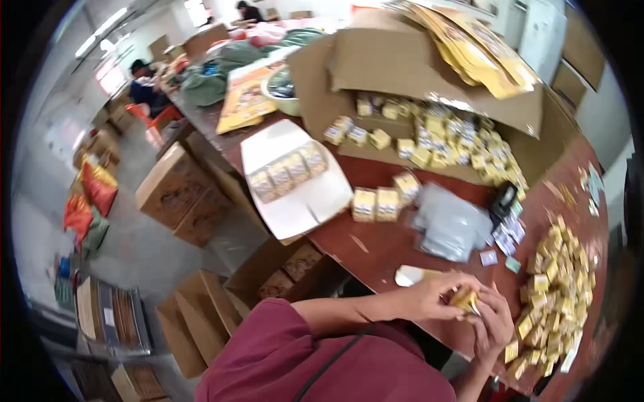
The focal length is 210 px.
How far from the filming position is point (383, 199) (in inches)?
17.25

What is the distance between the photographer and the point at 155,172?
86.3 centimetres

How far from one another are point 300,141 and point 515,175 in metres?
0.681

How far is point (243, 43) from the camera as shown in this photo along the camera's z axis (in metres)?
0.818

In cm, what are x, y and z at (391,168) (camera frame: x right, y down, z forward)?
(18.0, -9.8, 54.8)

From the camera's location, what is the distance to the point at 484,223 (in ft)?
1.295

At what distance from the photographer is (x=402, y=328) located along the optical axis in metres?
0.388

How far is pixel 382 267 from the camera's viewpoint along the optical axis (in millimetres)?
449

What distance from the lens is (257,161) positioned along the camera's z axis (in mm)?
547

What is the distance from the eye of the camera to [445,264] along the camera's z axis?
42.2 centimetres

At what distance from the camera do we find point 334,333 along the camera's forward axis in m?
0.288

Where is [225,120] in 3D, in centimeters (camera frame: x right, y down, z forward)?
(-42.2, -35.2, 74.0)

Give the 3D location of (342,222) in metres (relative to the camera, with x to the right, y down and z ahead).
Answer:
(0.041, 0.045, 0.507)

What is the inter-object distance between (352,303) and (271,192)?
0.357 meters
